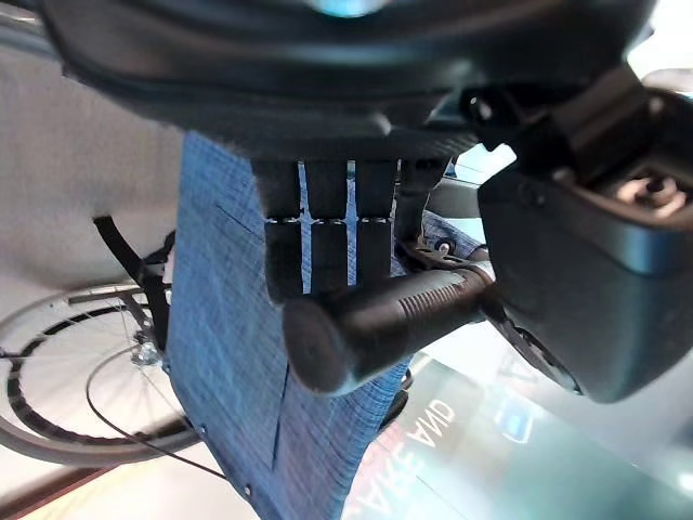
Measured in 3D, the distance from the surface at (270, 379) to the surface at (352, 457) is 0.103 metres.
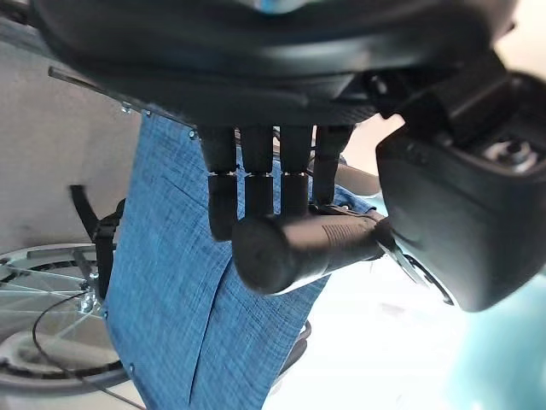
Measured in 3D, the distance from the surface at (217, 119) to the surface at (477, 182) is 0.060 metres.
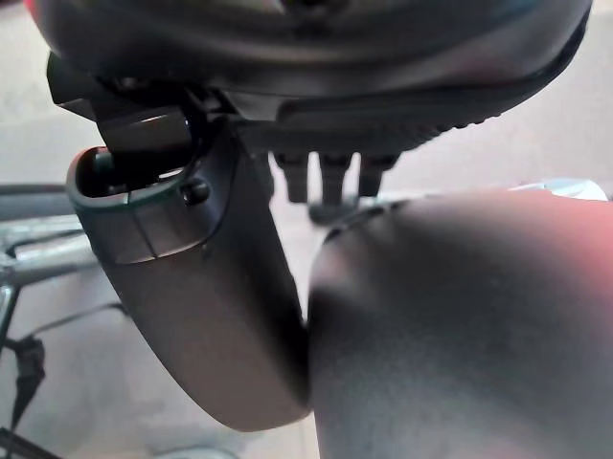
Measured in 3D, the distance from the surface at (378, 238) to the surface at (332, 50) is 0.051 metres.
